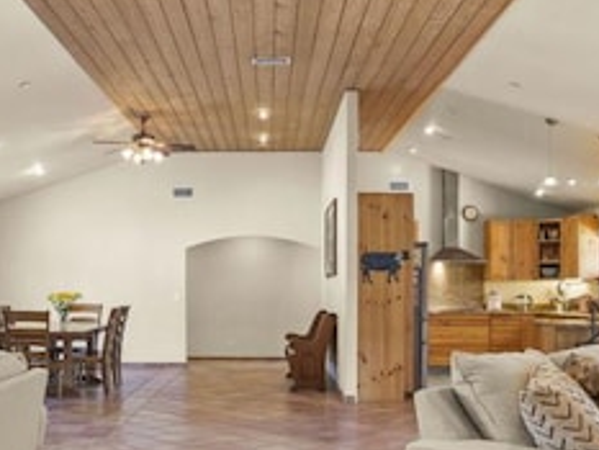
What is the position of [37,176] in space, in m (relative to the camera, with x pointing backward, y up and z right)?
(-10.64, 0.66, -3.67)

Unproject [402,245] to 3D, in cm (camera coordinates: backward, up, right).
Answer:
(-817, -24, 106)

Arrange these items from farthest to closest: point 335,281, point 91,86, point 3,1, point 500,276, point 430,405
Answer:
point 500,276 → point 335,281 → point 91,86 → point 3,1 → point 430,405

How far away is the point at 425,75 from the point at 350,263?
6.39 feet

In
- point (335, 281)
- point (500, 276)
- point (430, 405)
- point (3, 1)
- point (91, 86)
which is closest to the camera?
point (430, 405)

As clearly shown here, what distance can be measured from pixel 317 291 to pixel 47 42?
24.1ft

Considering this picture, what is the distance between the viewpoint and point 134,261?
11.4 metres

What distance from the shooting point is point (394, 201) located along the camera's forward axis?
819cm

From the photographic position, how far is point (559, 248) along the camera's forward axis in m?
11.0

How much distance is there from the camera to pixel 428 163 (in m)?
11.4

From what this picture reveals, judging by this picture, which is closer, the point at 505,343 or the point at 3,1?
the point at 3,1

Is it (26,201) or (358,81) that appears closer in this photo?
(358,81)

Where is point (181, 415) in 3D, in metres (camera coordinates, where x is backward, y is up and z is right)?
(-6.86, -1.75, -1.09)

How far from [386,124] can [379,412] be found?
4002mm

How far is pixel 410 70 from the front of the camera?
7322 mm

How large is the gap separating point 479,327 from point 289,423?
476 centimetres

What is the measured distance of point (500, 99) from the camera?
751cm

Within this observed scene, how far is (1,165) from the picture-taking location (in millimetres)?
9533

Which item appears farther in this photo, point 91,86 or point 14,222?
point 14,222

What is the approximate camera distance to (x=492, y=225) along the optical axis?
1129 cm

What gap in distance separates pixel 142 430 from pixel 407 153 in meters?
6.66

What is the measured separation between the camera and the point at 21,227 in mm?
11409

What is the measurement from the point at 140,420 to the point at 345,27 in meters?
3.68
